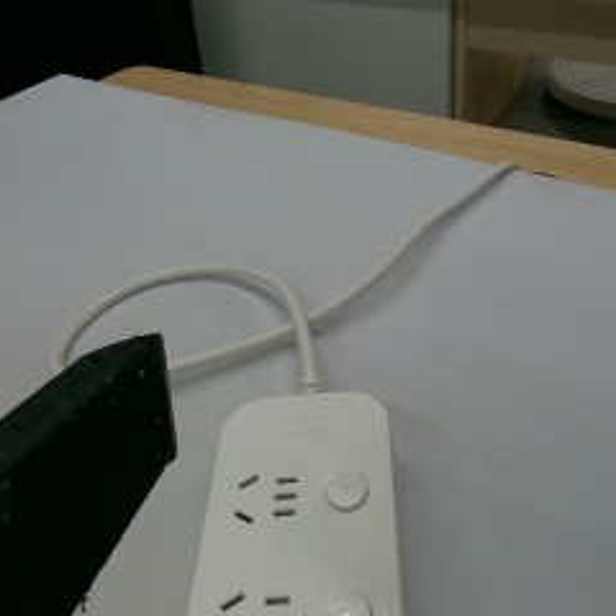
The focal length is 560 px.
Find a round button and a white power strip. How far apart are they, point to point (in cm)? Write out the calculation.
Round button: pixel (347, 488), depth: about 19.6 cm
White power strip: pixel (299, 553), depth: about 18.4 cm
Difference in the image plane: about 2.3 cm
Depth difference = 19.6 - 18.4 = 1.2 cm
Straight-line distance = sqrt(difference in the image plane^2 + depth difference^2) = sqrt(2.3^2 + 1.2^2) = 2.6 cm
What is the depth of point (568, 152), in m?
0.453
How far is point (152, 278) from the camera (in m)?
0.336
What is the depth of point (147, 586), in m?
0.208
